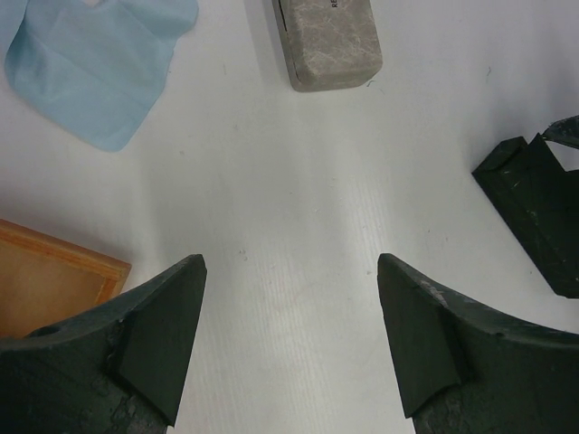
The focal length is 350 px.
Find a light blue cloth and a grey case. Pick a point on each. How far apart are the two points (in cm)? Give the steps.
Light blue cloth: at (99, 63), depth ≈ 22.2 cm
Grey case: at (330, 40), depth ≈ 25.0 cm
Difference across the image ≈ 15.2 cm
Depth difference = 25.0 − 22.2 = 2.8 cm
Straight-line distance = √(difference across the image² + depth difference²) = √(15.2² + 2.8²) = 15.5 cm
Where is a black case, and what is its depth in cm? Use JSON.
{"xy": [537, 203], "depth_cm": 30.5}
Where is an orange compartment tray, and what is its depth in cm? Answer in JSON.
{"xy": [55, 280], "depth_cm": 21.4}
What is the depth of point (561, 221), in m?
0.31
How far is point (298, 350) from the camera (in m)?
0.26
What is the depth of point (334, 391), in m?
0.27
